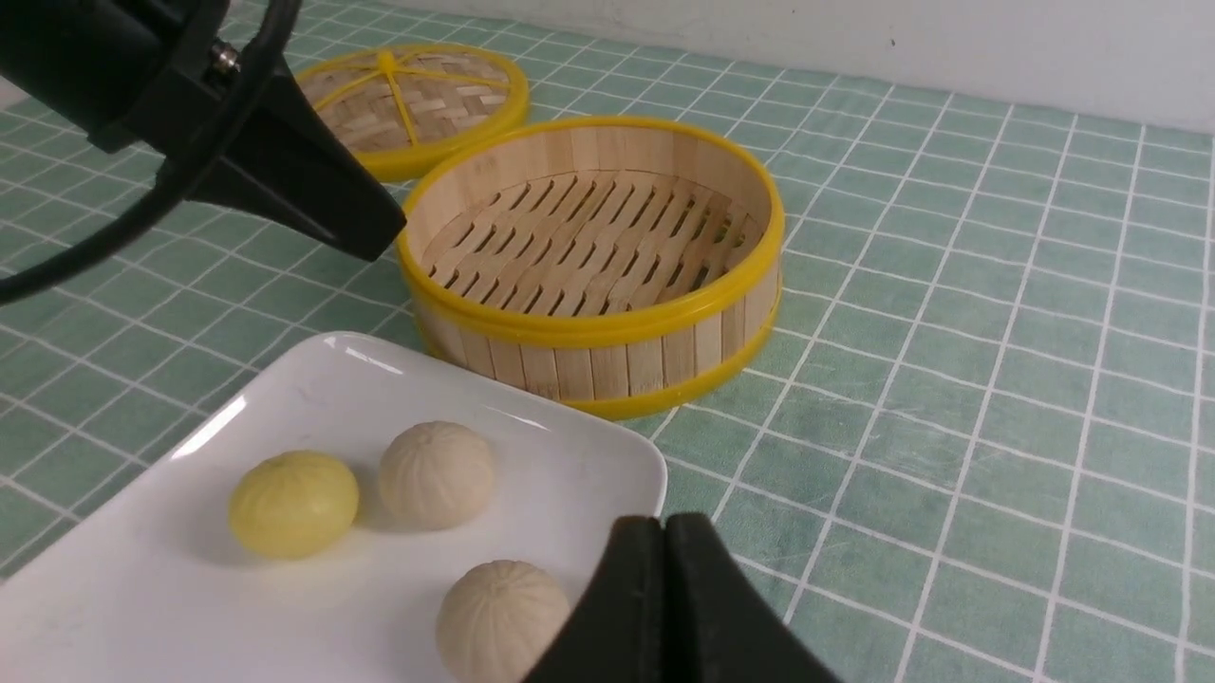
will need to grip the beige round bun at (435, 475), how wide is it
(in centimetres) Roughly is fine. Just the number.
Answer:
5
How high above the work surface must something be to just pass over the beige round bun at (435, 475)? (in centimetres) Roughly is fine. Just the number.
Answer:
5
